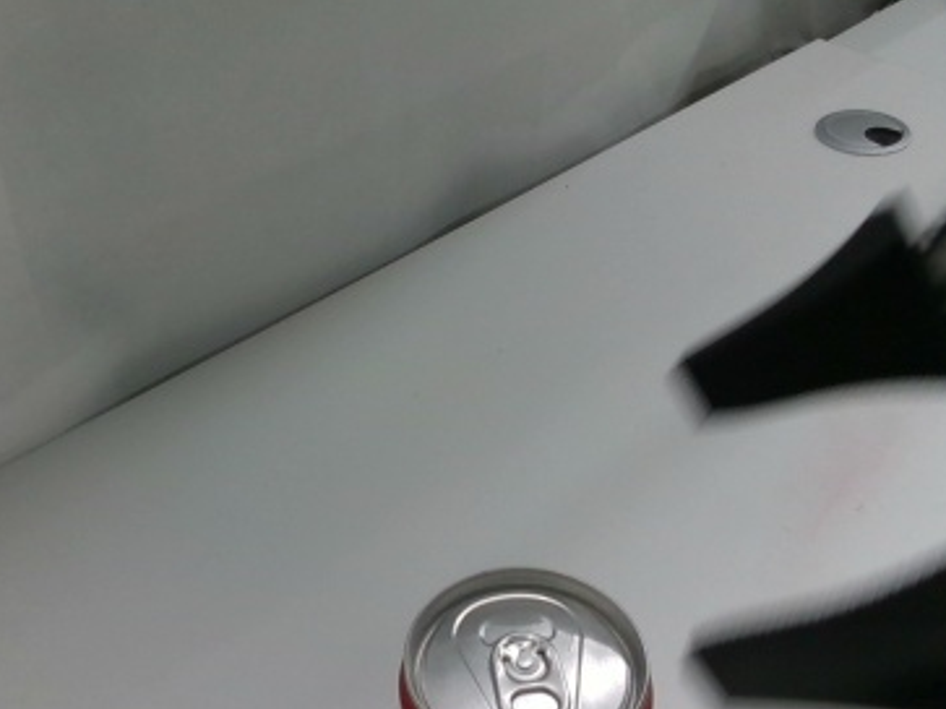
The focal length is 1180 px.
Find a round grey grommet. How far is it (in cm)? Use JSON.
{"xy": [861, 131], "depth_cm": 66.1}
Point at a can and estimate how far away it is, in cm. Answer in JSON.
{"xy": [525, 671], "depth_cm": 23.7}
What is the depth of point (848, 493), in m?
0.461
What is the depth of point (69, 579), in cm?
47.6
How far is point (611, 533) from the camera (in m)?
0.452
